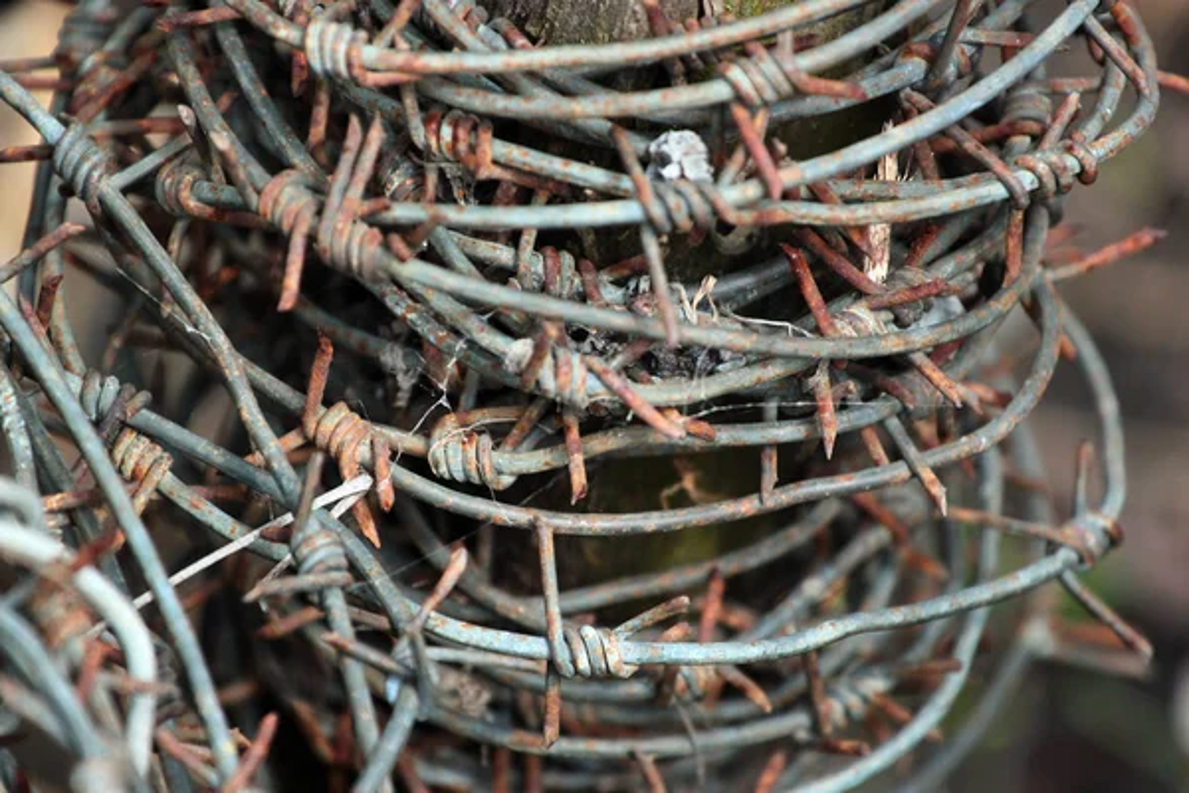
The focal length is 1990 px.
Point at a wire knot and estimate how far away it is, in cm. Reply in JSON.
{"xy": [82, 165], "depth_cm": 24.2}
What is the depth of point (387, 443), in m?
0.237
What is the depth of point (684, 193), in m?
0.217
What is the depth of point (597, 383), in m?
0.224
